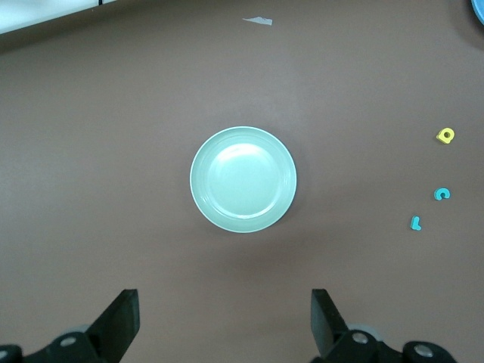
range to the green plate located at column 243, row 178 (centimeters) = 56.1
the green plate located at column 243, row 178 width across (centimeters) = 19.8
